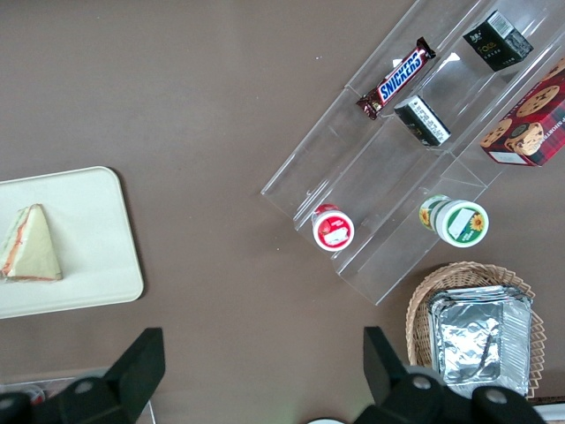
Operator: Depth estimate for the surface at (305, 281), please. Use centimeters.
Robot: 64.7 cm.
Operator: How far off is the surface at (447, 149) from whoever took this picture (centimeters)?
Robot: 50.4 cm.
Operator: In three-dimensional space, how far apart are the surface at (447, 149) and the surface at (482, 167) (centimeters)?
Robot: 11.7 cm.
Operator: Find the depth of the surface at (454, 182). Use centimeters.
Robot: 57.2 cm.
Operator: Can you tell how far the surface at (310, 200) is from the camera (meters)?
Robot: 0.614 m.
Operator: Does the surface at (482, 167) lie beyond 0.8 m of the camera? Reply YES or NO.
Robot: NO.
